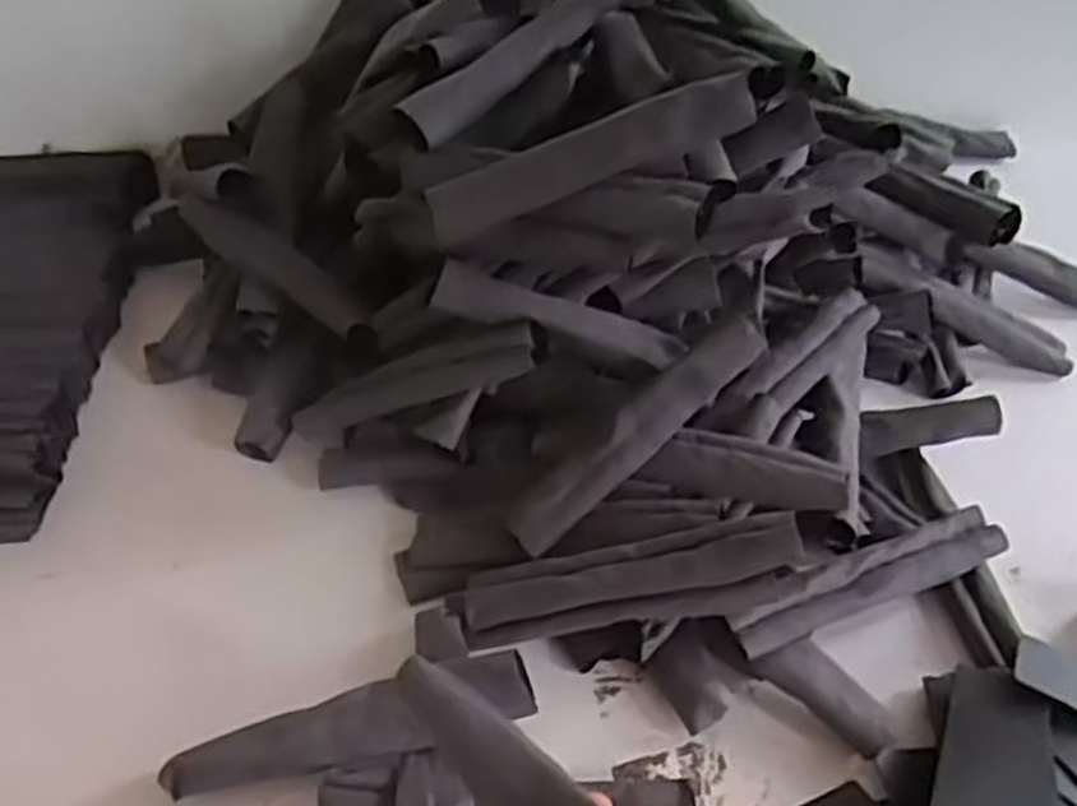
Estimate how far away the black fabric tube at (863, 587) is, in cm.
55.9
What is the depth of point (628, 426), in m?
0.56
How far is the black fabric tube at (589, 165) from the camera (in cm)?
53.4
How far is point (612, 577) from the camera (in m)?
0.52
